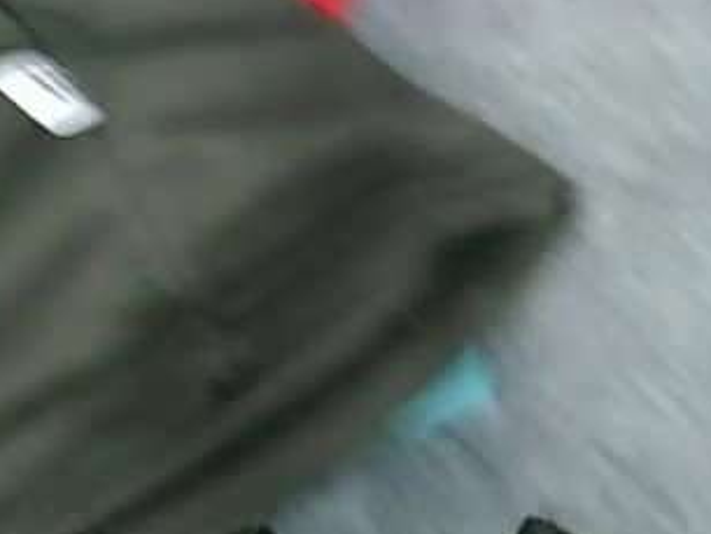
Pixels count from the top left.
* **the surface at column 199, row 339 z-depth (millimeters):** 219
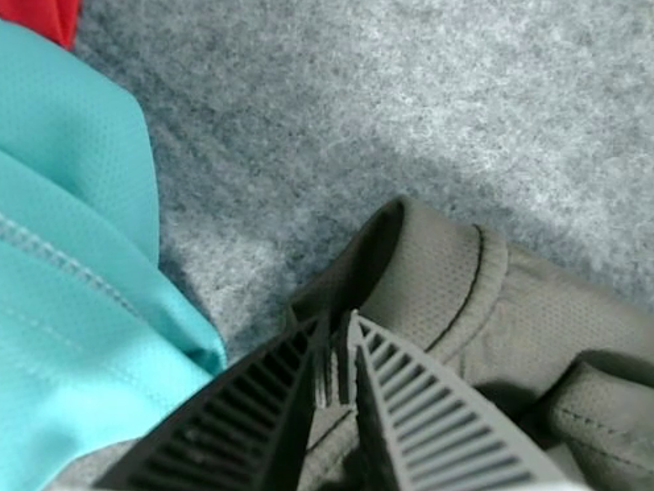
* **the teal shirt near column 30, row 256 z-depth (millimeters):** 108
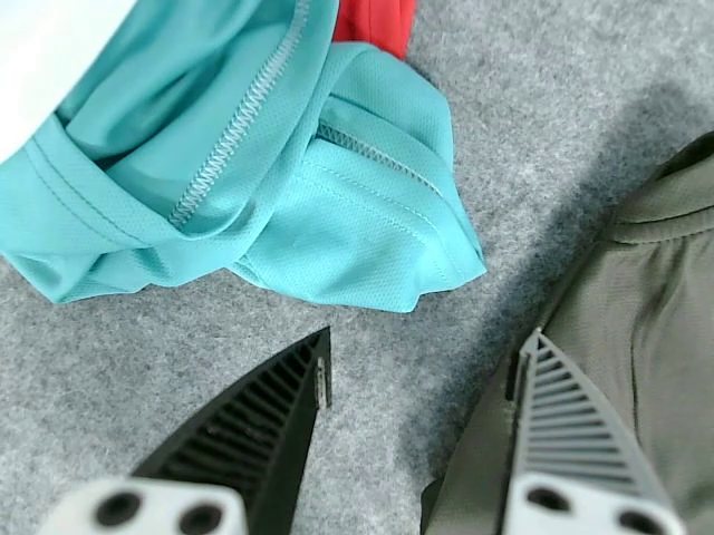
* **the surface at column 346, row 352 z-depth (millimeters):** 198
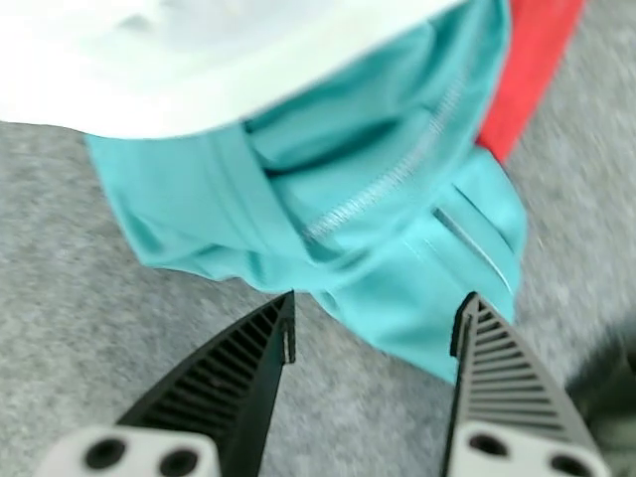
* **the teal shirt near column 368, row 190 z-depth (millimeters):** 155
